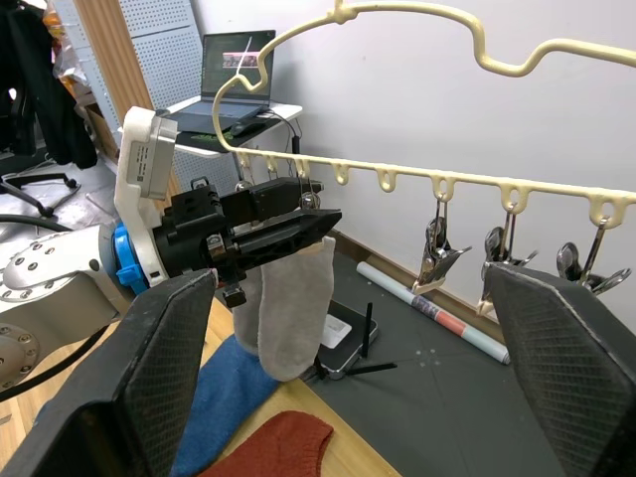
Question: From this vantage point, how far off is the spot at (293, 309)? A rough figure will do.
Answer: 363 millimeters.

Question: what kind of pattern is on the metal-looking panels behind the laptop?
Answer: they're covered in rows of small holes, like pegboard.

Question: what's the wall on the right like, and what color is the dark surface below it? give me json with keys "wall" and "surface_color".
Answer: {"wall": "plain white", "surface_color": "dark grey"}

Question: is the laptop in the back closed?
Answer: no, the laptop is open with its screen showing.

